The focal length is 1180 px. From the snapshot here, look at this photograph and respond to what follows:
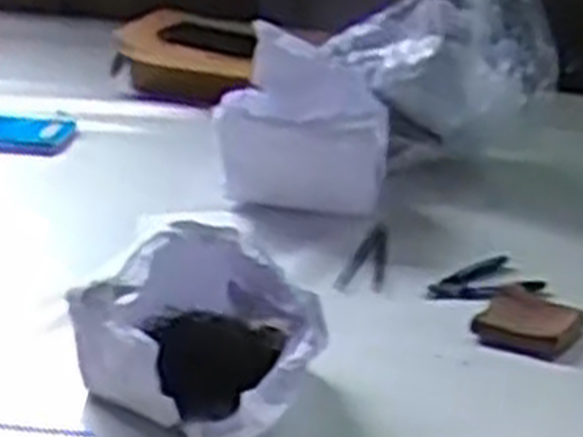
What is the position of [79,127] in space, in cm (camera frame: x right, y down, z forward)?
(-29.7, -12.6, 166.5)

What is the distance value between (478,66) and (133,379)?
2.340 ft

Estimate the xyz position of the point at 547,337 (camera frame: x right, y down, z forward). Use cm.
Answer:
(24.7, 11.5, 112.4)

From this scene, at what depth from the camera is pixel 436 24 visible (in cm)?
149.5

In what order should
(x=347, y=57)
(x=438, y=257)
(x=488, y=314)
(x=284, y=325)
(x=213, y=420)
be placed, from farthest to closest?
(x=347, y=57) → (x=438, y=257) → (x=488, y=314) → (x=284, y=325) → (x=213, y=420)

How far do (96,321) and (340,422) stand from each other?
0.217m

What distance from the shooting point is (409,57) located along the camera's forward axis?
57.62 inches

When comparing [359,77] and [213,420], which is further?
[359,77]

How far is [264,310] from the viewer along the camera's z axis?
1.061 meters

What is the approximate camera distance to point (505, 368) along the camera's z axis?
1.080m

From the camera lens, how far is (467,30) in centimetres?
146.5

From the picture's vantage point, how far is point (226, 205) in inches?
55.45

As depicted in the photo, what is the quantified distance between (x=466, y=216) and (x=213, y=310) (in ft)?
1.431

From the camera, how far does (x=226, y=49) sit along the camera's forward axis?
1.863m

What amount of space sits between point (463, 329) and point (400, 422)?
0.619ft

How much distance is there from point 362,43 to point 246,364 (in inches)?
22.25

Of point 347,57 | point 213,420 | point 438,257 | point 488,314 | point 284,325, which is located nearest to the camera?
point 213,420

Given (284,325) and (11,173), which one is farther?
(11,173)

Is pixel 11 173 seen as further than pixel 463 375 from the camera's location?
Yes

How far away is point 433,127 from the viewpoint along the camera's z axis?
1513 millimetres

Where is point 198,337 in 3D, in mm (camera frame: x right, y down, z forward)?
(-86, 110, 1085)

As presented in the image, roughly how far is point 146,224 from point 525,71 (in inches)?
21.72

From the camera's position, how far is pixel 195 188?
1.422 meters
